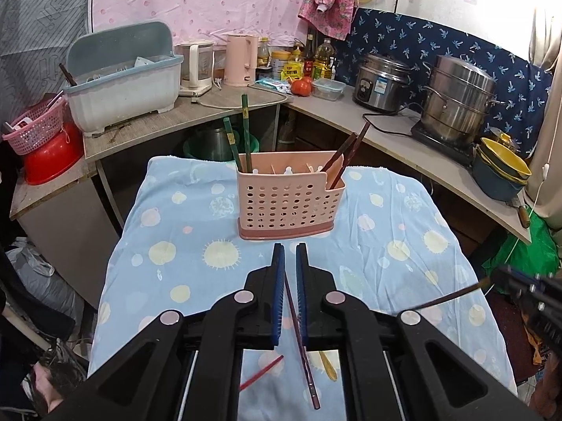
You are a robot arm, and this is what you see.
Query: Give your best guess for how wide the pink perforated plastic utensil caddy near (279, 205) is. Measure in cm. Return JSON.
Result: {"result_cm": 17.9}
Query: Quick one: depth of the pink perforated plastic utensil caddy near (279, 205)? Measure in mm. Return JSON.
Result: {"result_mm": 396}
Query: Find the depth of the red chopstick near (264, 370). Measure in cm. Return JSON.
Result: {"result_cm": 25.0}
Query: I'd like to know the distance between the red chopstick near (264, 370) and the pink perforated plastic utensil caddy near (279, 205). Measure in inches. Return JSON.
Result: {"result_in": 10.1}
